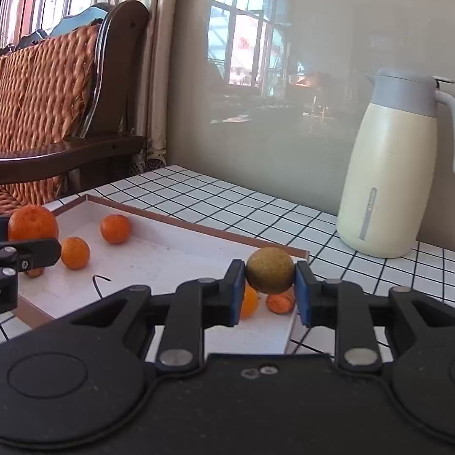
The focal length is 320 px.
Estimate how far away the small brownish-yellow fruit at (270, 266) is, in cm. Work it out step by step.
Actual size ≈ 2.2 cm
Edges: (270, 246), (270, 295)
Size in the image = 295 − 246 = 49 px
Depth = focal length × actual size / size in the image = 320 × 2.2 / 49 = 14.4 cm
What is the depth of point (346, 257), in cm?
44.7
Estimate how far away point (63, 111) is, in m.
0.636
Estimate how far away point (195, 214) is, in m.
0.517
